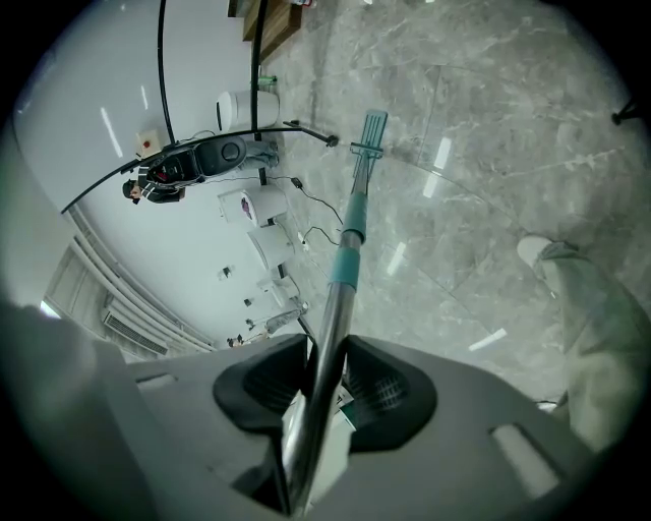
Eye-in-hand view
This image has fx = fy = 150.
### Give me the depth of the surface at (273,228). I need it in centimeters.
roughly 212cm

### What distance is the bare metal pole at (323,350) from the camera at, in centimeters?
roughly 10cm

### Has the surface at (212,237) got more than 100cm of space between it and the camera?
yes

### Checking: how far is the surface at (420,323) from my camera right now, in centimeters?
roughly 77cm

